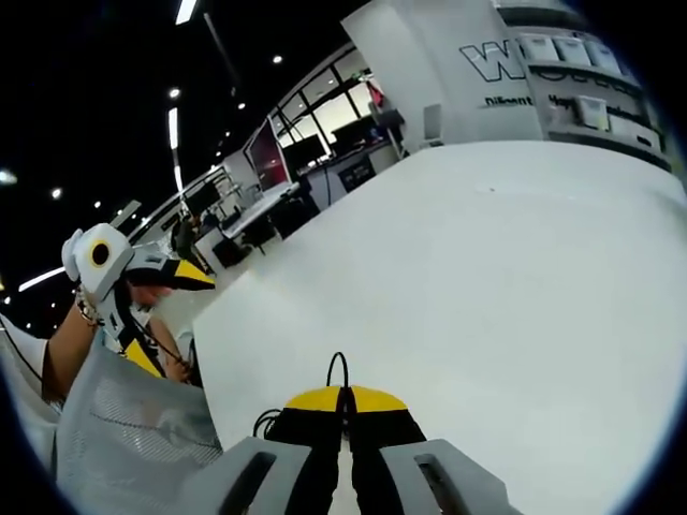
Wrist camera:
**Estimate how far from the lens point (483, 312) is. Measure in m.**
0.188m

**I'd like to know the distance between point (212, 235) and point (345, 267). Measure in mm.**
3543mm

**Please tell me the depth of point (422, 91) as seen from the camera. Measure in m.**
1.556m

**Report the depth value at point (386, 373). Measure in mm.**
186mm

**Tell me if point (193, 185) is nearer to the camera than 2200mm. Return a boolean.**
False

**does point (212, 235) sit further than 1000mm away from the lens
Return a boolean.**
True

